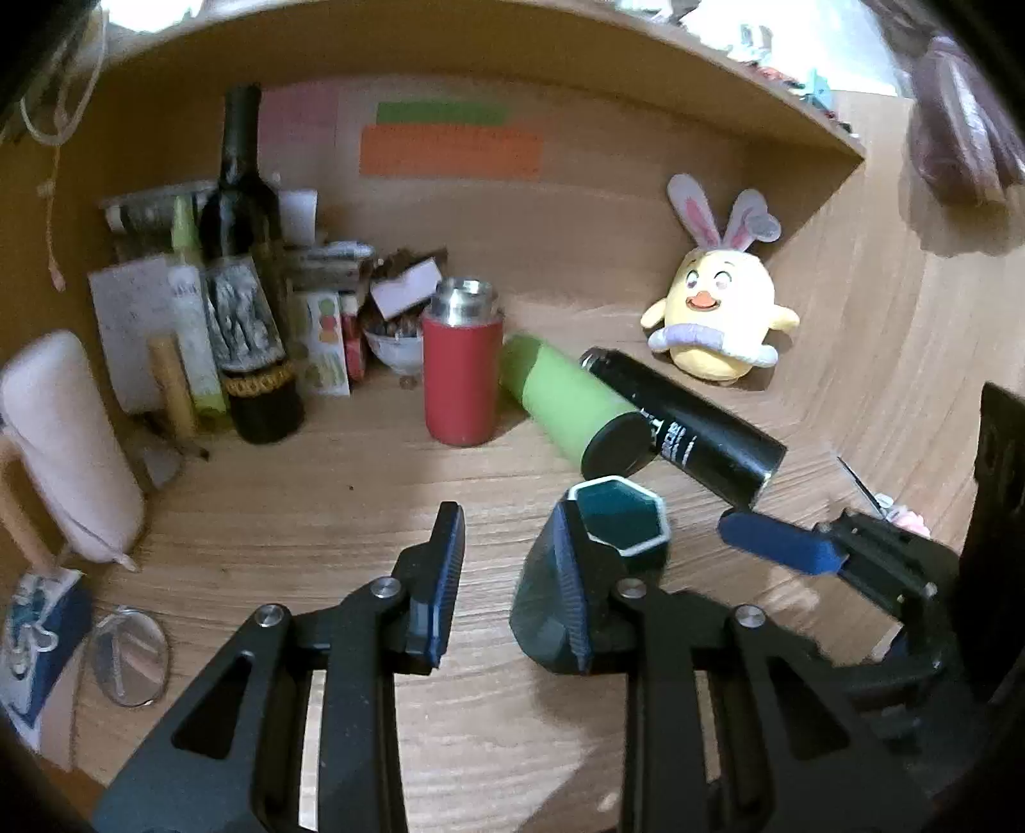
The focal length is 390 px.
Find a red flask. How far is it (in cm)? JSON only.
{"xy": [460, 319], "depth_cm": 26.8}
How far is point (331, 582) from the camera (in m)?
0.201
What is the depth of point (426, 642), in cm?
6.9
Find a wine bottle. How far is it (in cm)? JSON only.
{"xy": [240, 223], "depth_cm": 20.4}
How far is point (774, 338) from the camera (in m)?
0.454
